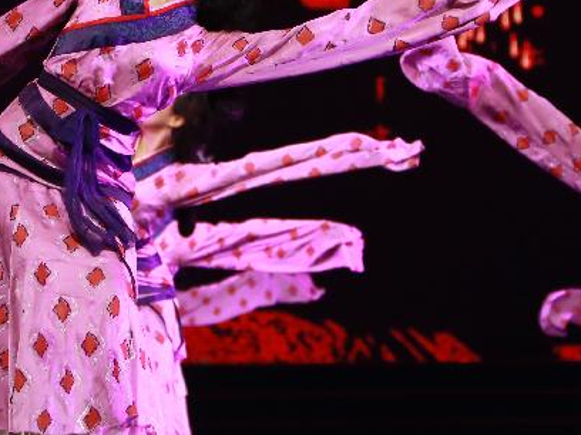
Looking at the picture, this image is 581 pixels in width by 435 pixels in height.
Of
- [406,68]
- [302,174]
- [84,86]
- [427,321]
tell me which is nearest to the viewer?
[84,86]

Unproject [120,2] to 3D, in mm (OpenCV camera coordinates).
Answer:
(-300, -380, 6540)

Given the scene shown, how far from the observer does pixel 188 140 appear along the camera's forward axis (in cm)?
1024

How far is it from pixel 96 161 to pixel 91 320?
297 mm

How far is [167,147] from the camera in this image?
10.2 m

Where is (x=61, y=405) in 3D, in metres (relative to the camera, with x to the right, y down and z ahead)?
(-0.38, 0.32, 6.23)

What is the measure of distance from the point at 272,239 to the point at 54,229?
4222 millimetres

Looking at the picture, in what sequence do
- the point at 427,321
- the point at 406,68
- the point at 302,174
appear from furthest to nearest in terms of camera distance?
the point at 427,321
the point at 302,174
the point at 406,68

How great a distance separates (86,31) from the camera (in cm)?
647

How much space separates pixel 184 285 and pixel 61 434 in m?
5.95

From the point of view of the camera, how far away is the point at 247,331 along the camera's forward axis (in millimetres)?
11766

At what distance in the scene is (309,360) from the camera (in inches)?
463

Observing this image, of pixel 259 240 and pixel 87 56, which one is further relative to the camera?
pixel 259 240

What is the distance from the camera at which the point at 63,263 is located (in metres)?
6.35

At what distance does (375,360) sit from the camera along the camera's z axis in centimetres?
1167

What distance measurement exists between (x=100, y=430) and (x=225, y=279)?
532cm

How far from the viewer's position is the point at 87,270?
6.38 metres

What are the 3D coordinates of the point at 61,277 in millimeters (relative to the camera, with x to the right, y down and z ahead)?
(-390, 103, 6338)

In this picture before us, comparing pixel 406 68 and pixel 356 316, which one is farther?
pixel 356 316

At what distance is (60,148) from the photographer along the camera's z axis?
6446 millimetres

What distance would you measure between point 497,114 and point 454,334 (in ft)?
11.0

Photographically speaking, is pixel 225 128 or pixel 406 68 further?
pixel 225 128

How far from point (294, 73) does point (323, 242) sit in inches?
157
